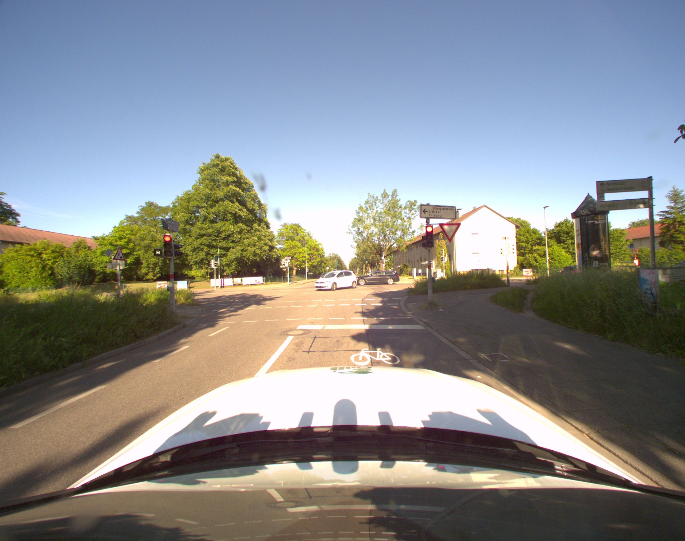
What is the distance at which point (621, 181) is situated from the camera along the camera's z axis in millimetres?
5206

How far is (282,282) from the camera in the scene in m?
35.7

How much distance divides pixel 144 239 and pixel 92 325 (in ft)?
94.5

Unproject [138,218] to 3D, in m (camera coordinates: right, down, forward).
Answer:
(-36.19, -8.71, 44.42)

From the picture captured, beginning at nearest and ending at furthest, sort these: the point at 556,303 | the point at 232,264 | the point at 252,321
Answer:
the point at 556,303, the point at 252,321, the point at 232,264

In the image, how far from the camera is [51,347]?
4.39 meters

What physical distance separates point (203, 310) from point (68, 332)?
6.88 m

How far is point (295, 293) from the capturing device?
18.8 metres

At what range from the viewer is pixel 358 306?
35.3 ft

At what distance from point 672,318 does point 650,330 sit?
1.38 ft

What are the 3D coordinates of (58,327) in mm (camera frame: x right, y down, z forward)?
(-5442, 1084, 4829)

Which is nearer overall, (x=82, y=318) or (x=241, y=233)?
(x=82, y=318)

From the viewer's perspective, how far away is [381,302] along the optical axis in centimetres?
1186

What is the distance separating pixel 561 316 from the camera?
6.20 metres

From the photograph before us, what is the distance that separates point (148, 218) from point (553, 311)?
57.4 m

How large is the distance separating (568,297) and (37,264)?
4822cm

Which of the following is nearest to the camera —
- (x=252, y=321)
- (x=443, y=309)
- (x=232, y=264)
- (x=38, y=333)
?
(x=38, y=333)

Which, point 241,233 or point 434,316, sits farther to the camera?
point 241,233

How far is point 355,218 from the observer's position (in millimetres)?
38998

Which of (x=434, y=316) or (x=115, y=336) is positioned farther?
(x=434, y=316)

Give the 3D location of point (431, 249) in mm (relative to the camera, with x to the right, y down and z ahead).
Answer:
(14748, -3304, 44734)

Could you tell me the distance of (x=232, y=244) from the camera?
30298 mm

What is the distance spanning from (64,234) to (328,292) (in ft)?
195
